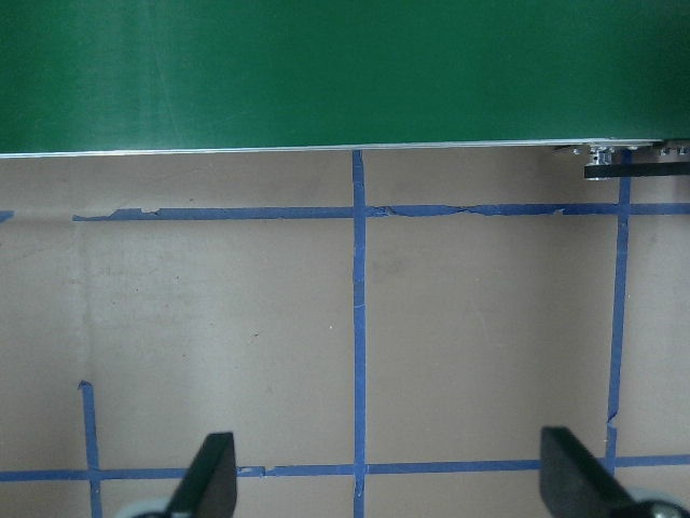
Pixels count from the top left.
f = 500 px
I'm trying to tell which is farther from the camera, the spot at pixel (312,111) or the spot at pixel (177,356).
spot at pixel (177,356)
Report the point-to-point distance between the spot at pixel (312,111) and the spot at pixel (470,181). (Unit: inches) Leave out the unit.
6.4
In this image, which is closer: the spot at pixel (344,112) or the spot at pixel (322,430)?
spot at pixel (344,112)
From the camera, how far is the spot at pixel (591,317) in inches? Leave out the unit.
18.2
